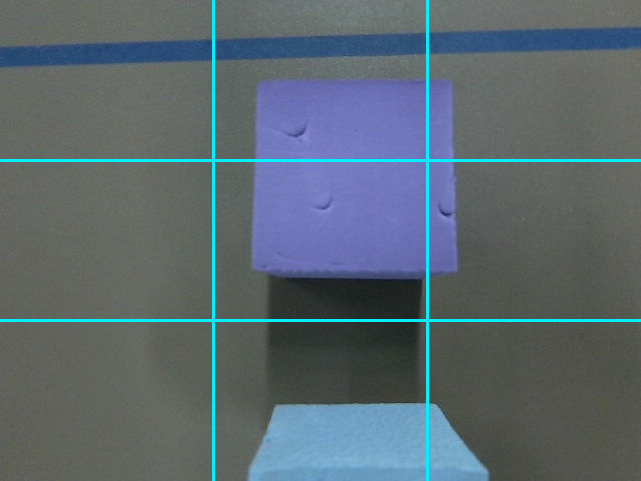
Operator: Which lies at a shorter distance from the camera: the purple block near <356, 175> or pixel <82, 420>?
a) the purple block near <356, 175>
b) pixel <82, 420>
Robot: a)
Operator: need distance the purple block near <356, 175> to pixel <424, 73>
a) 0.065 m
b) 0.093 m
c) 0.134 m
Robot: b)
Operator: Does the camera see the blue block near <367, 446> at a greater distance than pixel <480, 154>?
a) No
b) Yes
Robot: a)
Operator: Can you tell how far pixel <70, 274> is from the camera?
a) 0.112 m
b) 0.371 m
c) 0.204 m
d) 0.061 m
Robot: c)
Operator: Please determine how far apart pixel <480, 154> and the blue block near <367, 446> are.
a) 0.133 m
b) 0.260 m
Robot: a)
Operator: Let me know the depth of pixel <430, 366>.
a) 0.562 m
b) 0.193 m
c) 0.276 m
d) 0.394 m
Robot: b)
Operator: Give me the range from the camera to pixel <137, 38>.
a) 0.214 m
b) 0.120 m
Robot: a)
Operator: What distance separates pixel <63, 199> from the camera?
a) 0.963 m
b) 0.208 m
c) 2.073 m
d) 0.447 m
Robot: b)
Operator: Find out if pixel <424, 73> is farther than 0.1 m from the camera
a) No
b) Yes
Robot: b)
